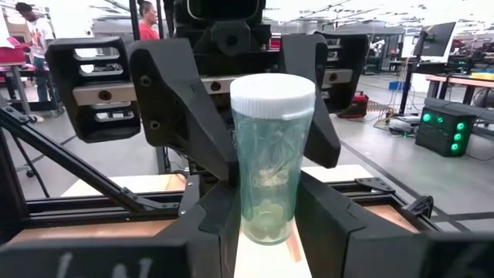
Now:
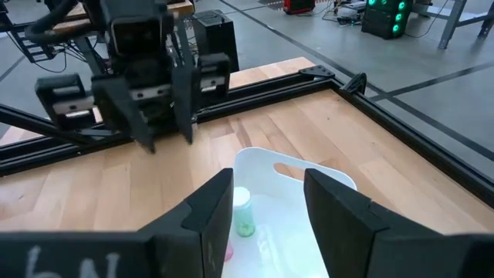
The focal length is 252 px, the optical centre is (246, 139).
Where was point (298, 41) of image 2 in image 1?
[347, 143]
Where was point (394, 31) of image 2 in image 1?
[453, 149]
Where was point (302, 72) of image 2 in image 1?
[358, 181]
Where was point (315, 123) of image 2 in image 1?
hidden
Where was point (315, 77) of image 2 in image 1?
[373, 189]
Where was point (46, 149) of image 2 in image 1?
[101, 208]
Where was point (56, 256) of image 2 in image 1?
on the gripper
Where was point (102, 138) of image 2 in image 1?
[152, 209]
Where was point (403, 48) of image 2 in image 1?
[464, 168]
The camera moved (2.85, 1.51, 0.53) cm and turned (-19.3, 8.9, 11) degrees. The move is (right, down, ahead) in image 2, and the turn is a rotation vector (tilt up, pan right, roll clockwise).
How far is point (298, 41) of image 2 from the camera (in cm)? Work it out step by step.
In image 1: (347, 143)
Lens distortion: small
Without the rotation = (347, 143) rotated by (19.3, -8.9, -11) degrees = (299, 41)
Shift in x = 299 − 298 = 1 px, too small to triangulate
Estimated depth ≈ 323.0 cm
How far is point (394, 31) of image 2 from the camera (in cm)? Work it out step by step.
In image 1: (453, 149)
Lens distortion: small
Without the rotation = (453, 149) rotated by (19.3, -8.9, -11) degrees = (396, 30)
Shift in x = 396 − 394 = 2 px, too small to triangulate
Estimated depth ≈ 304.7 cm
